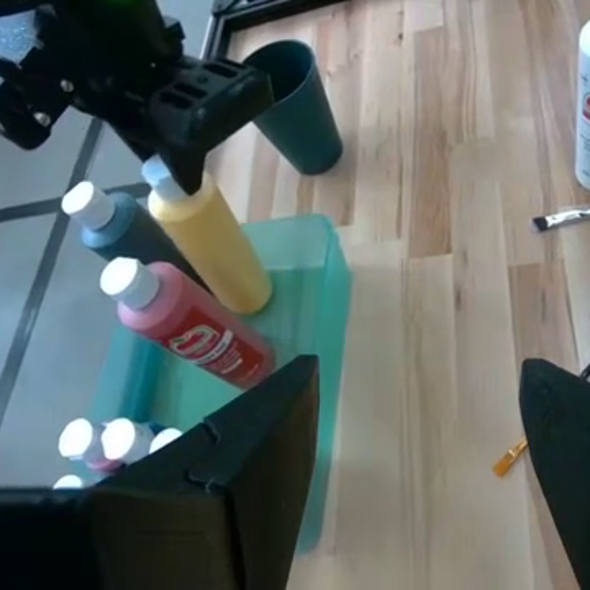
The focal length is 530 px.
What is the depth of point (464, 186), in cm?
47.2
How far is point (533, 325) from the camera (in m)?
0.399
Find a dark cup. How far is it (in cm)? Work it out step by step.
Pixel: (297, 123)
Endpoints: (271, 45), (312, 175)
Size in pixels = sqrt((312 - 271)**2 + (175 - 45)**2) = 136 px
Physical size ~ 12.1 cm
Distance = focal length * physical size / size in pixels = 530 * 12.1 / 136 = 47.2 cm
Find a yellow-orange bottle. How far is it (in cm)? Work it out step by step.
Pixel: (195, 218)
Endpoints: (182, 252), (232, 212)
Size in pixels = sqrt((232 - 182)**2 + (252 - 212)**2) = 64 px
Physical size ~ 4.7 cm
Distance = focal length * physical size / size in pixels = 530 * 4.7 / 64 = 38.9 cm
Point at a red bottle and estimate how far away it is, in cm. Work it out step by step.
Pixel: (169, 310)
Endpoints: (172, 350), (204, 291)
Size in pixels = sqrt((204 - 172)**2 + (350 - 291)**2) = 67 px
Physical size ~ 4.4 cm
Distance = focal length * physical size / size in pixels = 530 * 4.4 / 67 = 34.8 cm
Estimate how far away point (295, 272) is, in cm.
48.7
